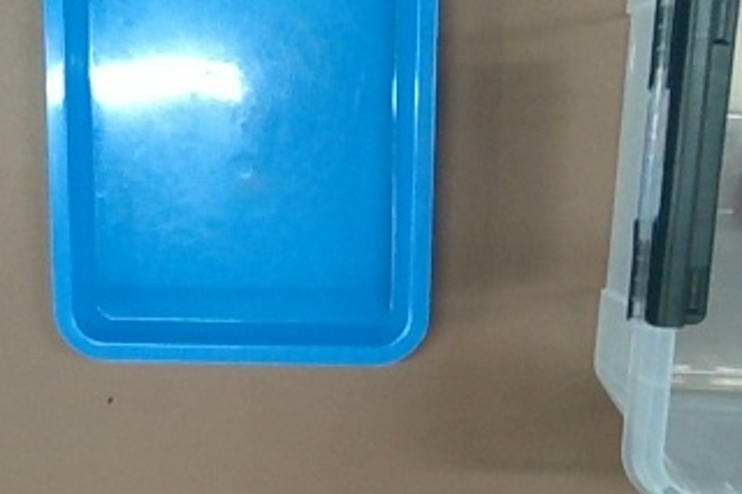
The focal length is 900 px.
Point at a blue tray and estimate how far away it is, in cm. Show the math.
Location: (239, 110)
Edge pixels: (47, 115), (434, 115)
Size in the image = 434 - 47 = 387 px
True size ≈ 26.4 cm
Distance from the camera = focal length · true size / size in the image = 900 · 26.4 / 387 = 61.4 cm
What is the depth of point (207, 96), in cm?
63.3
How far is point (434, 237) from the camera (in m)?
0.64
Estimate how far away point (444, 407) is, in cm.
66.1
